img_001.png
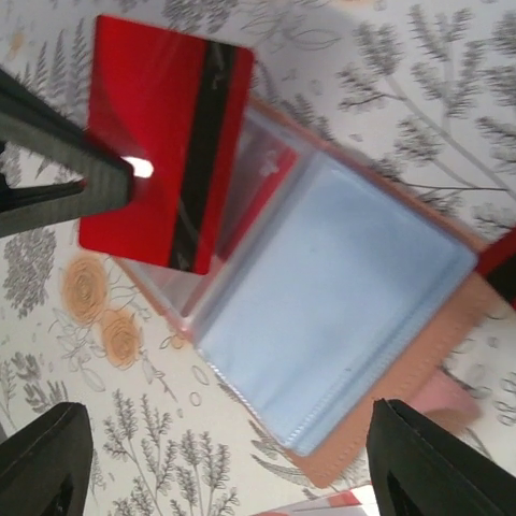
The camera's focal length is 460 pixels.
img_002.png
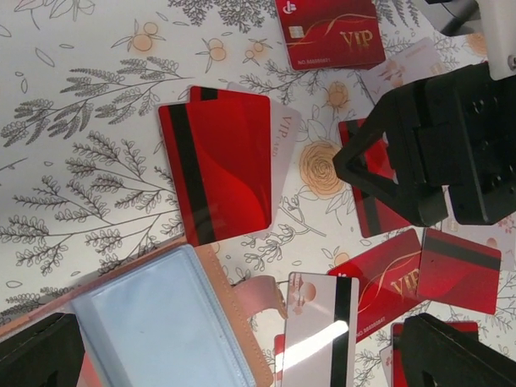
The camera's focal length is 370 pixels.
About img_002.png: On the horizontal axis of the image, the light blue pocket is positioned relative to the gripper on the left.
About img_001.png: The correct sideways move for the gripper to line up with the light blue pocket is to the right.
